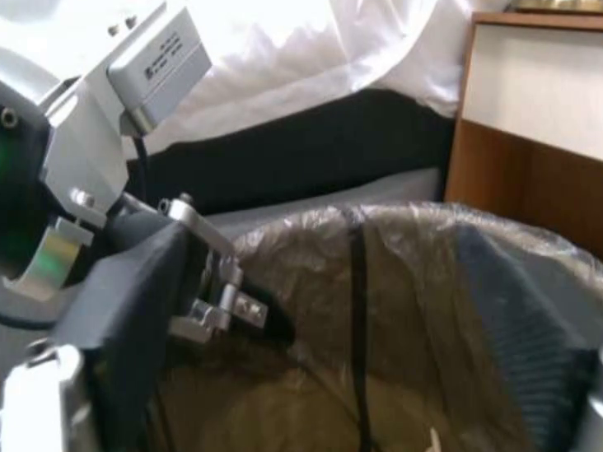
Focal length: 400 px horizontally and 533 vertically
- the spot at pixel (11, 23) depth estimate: 17.8 in
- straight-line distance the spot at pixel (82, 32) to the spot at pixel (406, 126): 23.6 in
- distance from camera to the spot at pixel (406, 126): 33.0 in
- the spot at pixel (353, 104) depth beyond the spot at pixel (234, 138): 4.2 in
